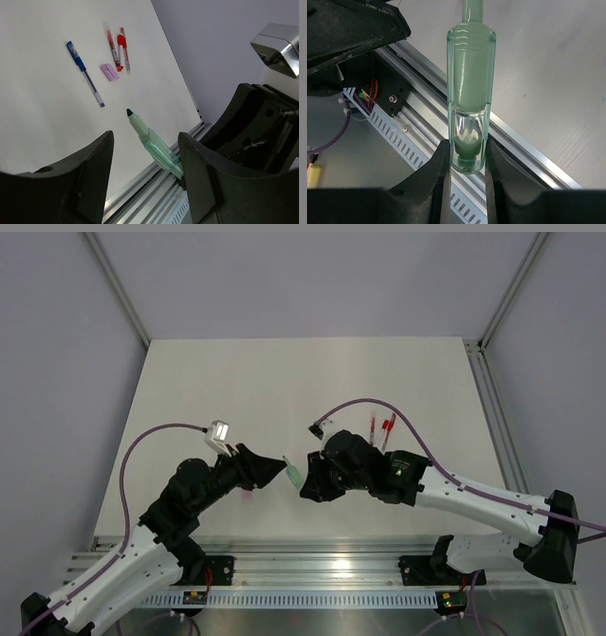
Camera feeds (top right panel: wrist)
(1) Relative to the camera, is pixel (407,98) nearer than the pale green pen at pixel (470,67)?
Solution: No.
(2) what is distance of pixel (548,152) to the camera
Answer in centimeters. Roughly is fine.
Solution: 30 cm.
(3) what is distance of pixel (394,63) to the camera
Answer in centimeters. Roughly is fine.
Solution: 41 cm.
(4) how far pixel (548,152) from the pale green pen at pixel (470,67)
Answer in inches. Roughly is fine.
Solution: 9 in.
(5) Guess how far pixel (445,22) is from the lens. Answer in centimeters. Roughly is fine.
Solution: 36 cm.
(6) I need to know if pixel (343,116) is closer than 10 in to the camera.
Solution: No.
